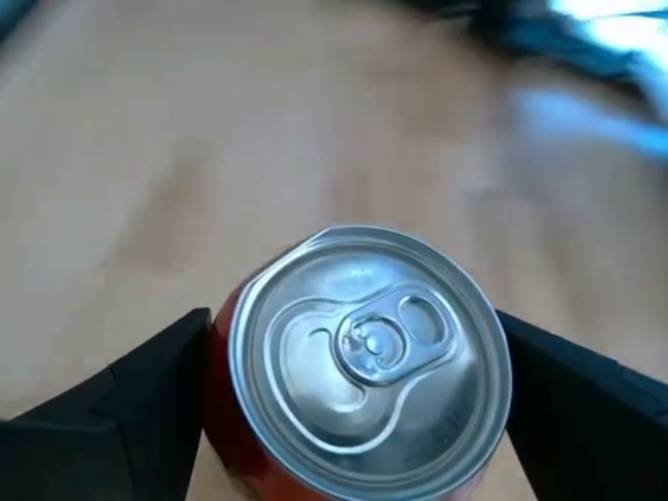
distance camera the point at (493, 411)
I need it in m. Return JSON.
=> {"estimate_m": 0.079}
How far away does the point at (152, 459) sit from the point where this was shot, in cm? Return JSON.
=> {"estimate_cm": 6.7}
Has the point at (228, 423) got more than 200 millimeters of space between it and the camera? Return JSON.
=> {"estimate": false}
